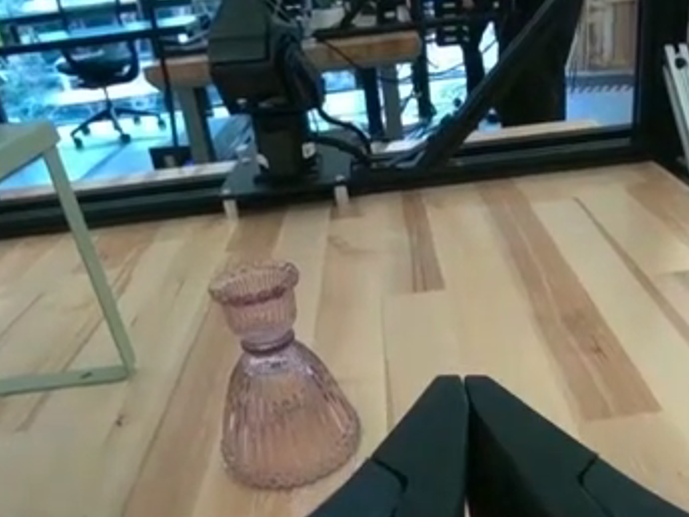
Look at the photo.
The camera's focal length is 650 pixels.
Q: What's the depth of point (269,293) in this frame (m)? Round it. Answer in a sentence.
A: It's about 0.28 metres away.
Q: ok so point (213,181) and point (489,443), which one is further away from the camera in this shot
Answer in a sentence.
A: My answer is point (213,181).
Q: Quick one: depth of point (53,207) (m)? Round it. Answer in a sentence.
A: Its depth is about 0.72 metres.
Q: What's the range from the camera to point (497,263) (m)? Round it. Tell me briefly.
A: About 0.48 metres.
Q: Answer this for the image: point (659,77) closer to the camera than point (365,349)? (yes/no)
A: No
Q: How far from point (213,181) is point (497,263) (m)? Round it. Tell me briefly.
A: Best guess: 0.36 metres.
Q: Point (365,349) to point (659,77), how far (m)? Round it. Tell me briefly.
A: Estimated: 0.42 metres.
